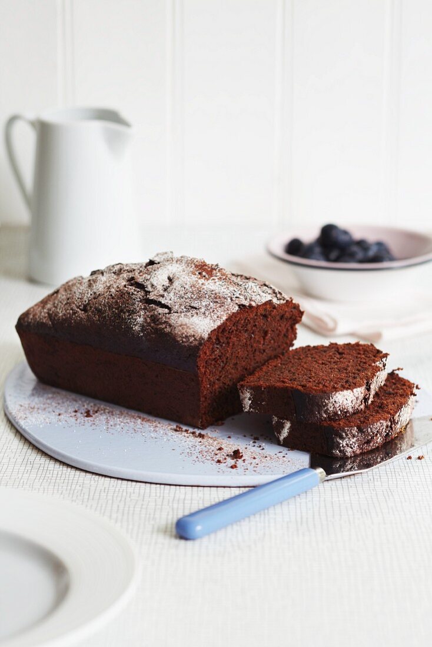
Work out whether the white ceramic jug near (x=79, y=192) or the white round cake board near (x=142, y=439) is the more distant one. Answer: The white ceramic jug.
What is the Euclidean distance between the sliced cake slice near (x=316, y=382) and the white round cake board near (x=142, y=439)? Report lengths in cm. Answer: 12.2 centimetres.
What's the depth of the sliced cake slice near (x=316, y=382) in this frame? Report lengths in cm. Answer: 78.5 centimetres.
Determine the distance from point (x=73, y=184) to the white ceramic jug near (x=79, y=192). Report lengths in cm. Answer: 0.8 centimetres.
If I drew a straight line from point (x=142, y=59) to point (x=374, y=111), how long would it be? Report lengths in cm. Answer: 28.1 centimetres.
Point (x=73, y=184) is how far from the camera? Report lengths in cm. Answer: 110.0 centimetres.
